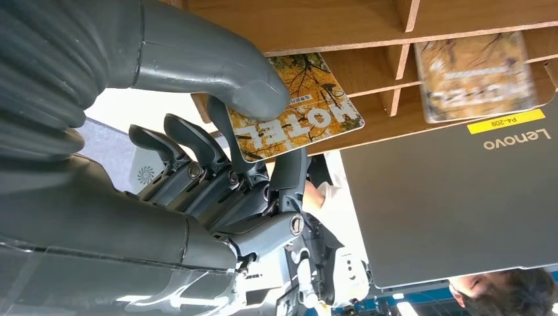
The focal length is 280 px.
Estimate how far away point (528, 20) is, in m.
0.110
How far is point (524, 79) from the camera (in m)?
0.121
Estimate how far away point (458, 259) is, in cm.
22.6
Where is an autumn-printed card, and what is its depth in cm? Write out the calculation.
Pixel: (473, 68)
Edges: (424, 83), (529, 69)
Apparent span = √((529 - 424)² + (83 - 69)²) = 106 px
Real span ≈ 4.4 cm
Depth = focal length × real span / apparent span = 280 × 4.4 / 106 = 11.6 cm
